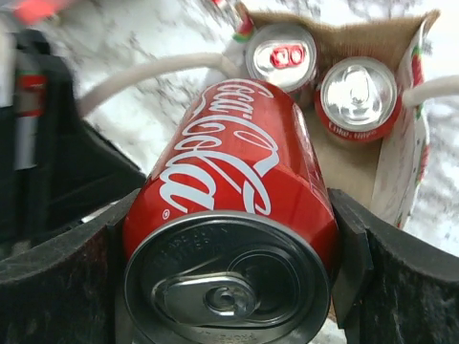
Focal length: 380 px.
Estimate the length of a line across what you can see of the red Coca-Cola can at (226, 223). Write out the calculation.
True size ≈ 6.2 cm
Edge pixels: (124, 223), (336, 223)
Size in pixels = 336 - 124 = 212 px
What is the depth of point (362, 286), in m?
0.033
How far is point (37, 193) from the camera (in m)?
0.189
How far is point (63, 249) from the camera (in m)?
0.083
